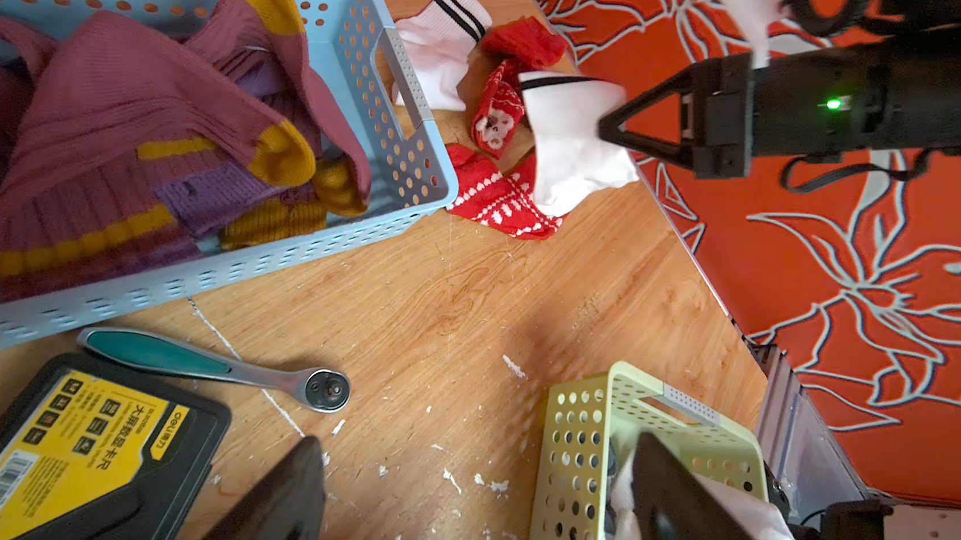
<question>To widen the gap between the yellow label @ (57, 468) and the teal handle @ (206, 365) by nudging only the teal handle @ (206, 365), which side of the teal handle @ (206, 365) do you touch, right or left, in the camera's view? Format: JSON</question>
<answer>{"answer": "left"}</answer>
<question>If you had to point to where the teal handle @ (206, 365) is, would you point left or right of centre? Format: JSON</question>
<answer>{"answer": "left"}</answer>
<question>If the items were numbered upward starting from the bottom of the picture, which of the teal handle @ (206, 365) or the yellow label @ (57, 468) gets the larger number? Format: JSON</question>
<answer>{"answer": "the teal handle"}</answer>
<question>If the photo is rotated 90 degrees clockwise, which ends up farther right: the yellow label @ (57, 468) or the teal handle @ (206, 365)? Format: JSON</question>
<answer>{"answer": "the teal handle"}</answer>
